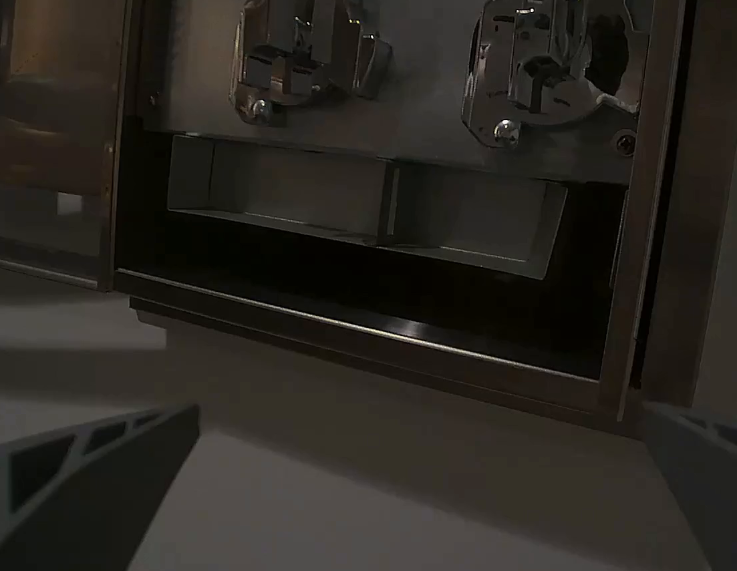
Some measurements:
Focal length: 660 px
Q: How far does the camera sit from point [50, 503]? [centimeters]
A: About 7.8 cm
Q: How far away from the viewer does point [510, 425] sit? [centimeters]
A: About 33.2 cm
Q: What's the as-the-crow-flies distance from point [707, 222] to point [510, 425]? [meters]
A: About 0.141 m
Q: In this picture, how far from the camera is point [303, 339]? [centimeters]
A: About 32.0 cm
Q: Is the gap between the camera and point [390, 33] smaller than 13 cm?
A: No
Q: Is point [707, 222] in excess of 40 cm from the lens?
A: No
